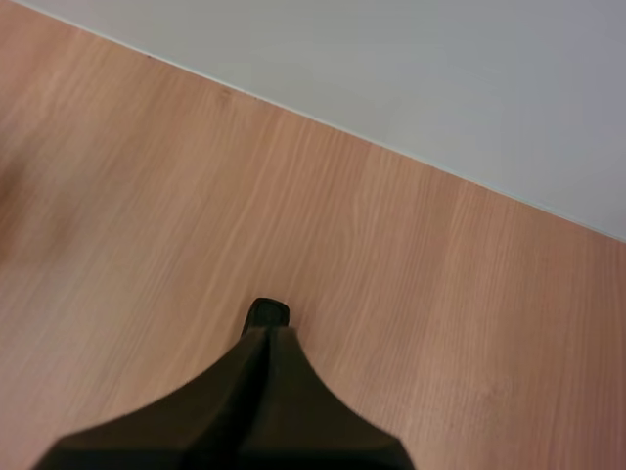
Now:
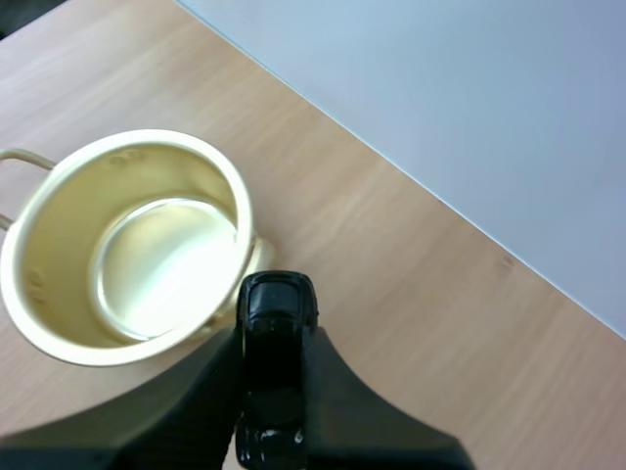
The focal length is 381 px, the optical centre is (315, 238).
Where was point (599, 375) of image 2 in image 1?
[420, 203]
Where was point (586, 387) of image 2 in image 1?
[412, 215]
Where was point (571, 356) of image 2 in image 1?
[398, 194]
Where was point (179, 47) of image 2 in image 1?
out of view
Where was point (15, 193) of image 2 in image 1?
out of view
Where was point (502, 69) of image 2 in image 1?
out of view
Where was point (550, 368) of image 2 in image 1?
[383, 208]
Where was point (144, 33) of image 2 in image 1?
out of view
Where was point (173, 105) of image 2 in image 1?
out of view
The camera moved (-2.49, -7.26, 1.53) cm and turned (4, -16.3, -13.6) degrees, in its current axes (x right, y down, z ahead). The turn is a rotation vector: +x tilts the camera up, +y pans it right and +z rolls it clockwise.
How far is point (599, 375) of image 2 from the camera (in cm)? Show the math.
Match in image 1: (420, 203)
Lens distortion: small
With the camera's turn undone = (420, 203) rotated by (-4, 16.3, 13.6) degrees = (552, 270)
Disparity in y = 270 - 375 = -105 px
Pixels from centre = 270 - 238 = 32 px
Depth = (focal length × move down - pixels from centre × move ahead) / disparity = (381 × (-7.26) - 32 × 1.53) / (-105) = (-2766.06 - 48.96) / (-105) = -2815.02 / (-105) = 26.8 cm
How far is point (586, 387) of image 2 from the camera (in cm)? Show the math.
Match in image 1: (412, 215)
Lens distortion: small
With the camera's turn undone = (412, 215) rotated by (-4, 16.3, 13.6) degrees = (539, 281)
Disparity in y = 281 - 387 = -106 px
Pixels from centre = 281 - 238 = 43 px
Depth = (focal length × move down - pixels from centre × move ahead) / disparity = (381 × (-7.26) - 43 × 1.53) / (-106) = (-2766.06 - 65.79) / (-106) = -2831.85 / (-106) = 26.7 cm
